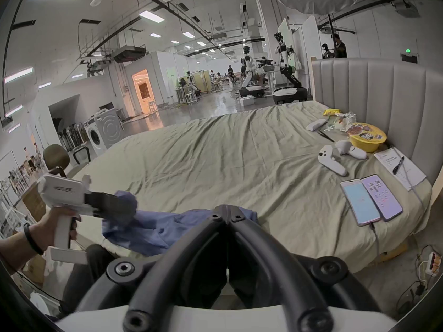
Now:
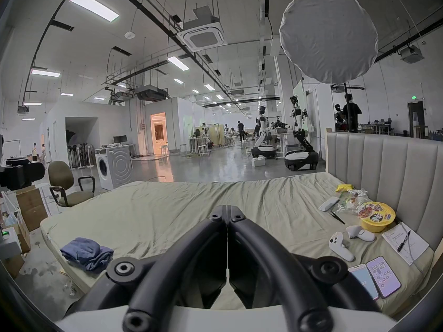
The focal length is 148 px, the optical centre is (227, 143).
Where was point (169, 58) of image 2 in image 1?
[141, 13]
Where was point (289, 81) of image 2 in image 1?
[274, 21]
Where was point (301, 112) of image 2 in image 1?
[286, 48]
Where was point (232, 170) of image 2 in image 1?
[222, 112]
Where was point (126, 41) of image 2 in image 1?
[93, 9]
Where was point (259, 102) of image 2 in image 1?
[243, 44]
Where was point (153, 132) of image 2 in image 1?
[137, 92]
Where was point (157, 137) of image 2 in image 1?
[143, 96]
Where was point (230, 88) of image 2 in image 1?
[211, 33]
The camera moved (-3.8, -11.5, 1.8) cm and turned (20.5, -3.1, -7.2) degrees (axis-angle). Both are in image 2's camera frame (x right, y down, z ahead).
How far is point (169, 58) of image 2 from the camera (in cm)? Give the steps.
Match in image 1: (141, 13)
Lens distortion: too large to triangulate
Depth by eye: about 393.9 cm
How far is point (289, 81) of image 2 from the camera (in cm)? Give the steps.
Match in image 1: (274, 21)
Lens distortion: too large to triangulate
Depth by eye: about 555.6 cm
